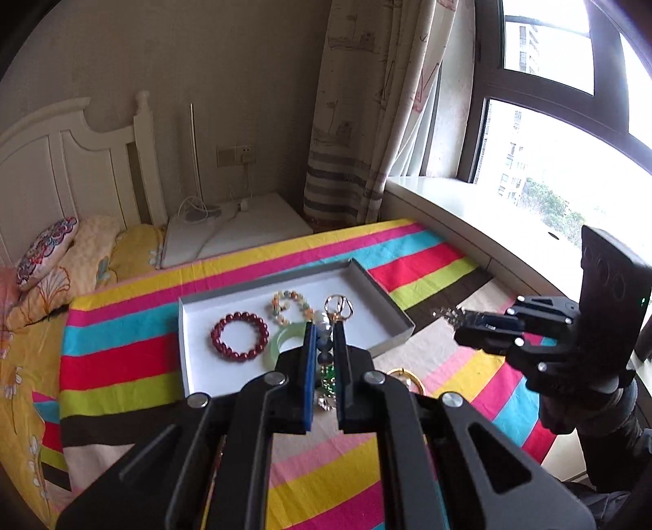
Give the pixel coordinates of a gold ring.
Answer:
(338,305)

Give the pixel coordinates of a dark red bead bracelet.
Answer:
[239,336]

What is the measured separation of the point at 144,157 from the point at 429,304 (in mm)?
1059

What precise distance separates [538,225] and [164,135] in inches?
55.56

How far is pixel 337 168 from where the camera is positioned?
850 millimetres

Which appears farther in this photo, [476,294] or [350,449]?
[476,294]

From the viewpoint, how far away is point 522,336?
133 mm

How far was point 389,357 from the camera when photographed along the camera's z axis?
1.006 ft

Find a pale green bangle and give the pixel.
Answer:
(281,347)

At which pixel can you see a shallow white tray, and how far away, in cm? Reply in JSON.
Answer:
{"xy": [196, 326], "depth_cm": 31.8}

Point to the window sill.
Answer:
(469, 216)

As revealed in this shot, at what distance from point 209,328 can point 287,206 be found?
77.5 cm

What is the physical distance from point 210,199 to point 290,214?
0.390 metres

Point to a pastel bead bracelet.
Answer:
[290,306]

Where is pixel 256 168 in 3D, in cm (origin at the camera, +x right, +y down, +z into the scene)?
(-30.7, -44.6, 103.9)

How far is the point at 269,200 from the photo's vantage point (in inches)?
41.77

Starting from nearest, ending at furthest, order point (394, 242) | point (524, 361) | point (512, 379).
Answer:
point (524, 361) → point (512, 379) → point (394, 242)

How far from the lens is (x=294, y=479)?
17.8 cm

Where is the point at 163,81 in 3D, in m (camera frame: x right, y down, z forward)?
(-0.631, -0.727, 0.619)

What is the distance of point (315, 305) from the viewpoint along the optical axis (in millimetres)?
373

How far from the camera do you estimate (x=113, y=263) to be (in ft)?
2.150

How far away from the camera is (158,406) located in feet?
0.708

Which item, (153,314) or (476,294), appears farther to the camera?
(476,294)
